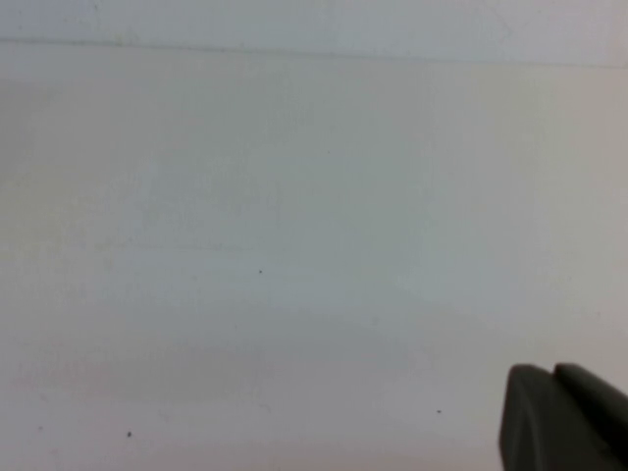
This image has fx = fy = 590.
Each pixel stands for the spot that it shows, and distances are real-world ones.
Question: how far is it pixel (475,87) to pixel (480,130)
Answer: roughly 0.074 m

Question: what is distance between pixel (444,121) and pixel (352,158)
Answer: roughly 0.099 m

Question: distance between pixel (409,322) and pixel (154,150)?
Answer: roughly 0.227 m

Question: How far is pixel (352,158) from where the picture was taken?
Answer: roughly 0.431 m

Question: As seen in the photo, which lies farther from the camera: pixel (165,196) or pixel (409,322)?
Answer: pixel (165,196)

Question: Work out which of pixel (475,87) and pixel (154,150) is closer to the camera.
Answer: pixel (154,150)

